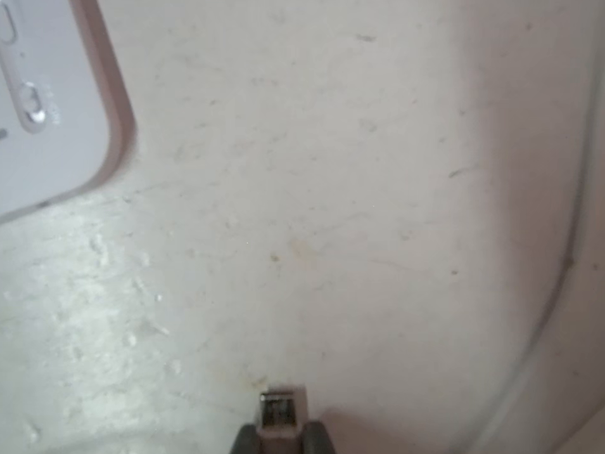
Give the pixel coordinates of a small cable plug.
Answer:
(282, 411)

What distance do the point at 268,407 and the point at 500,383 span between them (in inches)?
2.09

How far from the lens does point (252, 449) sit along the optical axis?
8.5 centimetres

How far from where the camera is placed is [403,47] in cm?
9.2

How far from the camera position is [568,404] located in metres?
0.101

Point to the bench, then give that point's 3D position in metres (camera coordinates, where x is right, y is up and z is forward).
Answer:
[291, 121], at (-0.003, 0.021, 0.091)

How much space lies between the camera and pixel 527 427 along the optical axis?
102mm

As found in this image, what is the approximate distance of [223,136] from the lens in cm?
9.0

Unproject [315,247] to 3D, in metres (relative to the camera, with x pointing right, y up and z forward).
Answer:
(0.003, -0.004, 0.095)

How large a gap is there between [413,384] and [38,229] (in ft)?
0.295

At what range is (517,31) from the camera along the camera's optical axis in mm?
93

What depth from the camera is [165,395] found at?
98mm

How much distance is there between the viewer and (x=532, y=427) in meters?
0.102

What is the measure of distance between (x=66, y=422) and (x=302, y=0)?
4.06 inches

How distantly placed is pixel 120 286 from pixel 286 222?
39mm

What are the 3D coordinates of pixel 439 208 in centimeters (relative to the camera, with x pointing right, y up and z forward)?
(3.0, 0.4, 9.6)
